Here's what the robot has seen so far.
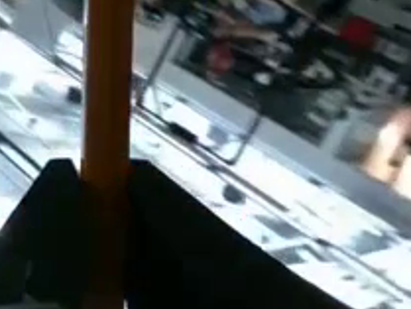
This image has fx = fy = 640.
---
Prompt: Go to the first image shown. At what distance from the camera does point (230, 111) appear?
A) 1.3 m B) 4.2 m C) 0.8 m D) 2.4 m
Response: B)

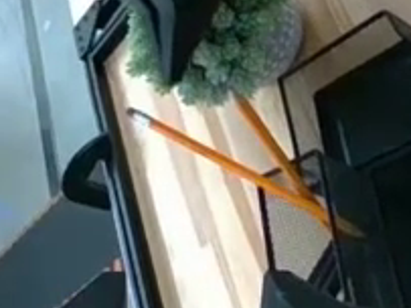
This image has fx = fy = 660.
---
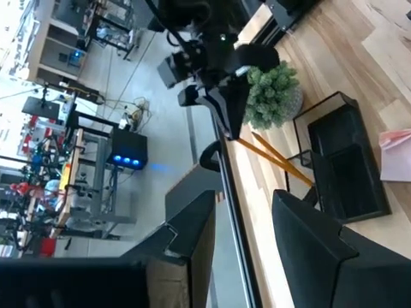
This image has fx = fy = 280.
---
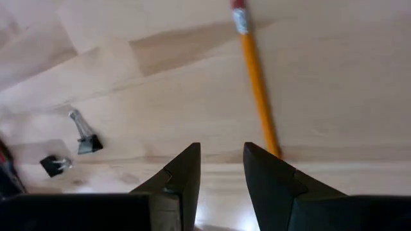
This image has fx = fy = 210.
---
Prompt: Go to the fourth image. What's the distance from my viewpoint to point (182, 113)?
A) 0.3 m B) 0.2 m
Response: B)

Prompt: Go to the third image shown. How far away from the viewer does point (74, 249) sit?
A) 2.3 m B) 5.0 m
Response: B)

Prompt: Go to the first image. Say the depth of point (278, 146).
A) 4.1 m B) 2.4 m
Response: A)

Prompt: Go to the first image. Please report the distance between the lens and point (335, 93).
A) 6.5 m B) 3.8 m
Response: B)

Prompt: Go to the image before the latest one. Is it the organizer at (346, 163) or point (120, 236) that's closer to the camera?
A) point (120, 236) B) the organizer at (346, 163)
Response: B)

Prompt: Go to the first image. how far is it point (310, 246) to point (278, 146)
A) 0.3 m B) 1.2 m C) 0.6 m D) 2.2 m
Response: C)

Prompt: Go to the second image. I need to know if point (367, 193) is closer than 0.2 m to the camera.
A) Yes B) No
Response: B)

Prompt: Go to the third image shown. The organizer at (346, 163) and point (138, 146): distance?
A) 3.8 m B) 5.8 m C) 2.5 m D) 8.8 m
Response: A)

